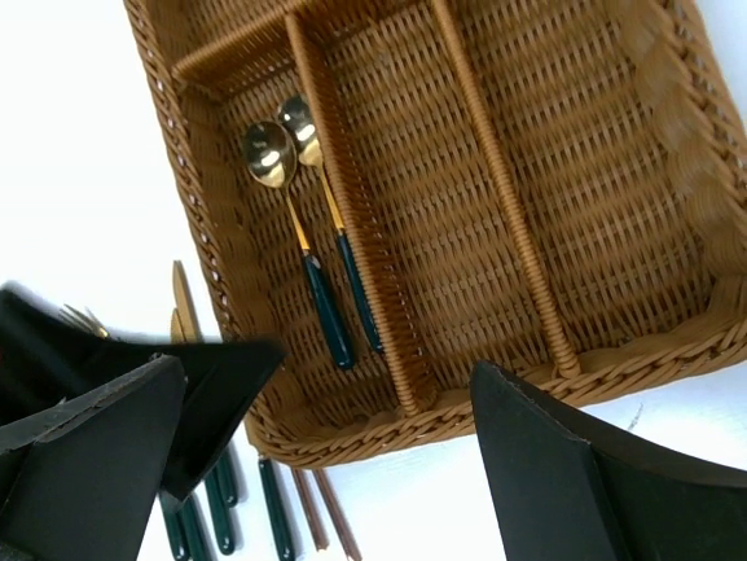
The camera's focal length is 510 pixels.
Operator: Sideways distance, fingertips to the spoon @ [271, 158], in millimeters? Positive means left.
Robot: 45
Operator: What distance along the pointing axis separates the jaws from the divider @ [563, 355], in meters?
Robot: 0.065
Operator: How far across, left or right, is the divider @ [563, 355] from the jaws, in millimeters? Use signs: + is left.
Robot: -116
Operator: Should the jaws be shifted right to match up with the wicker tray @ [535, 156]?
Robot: Yes.
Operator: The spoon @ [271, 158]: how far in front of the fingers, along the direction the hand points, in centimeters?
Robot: 21.7
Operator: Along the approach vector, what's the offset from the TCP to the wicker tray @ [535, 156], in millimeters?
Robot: 187
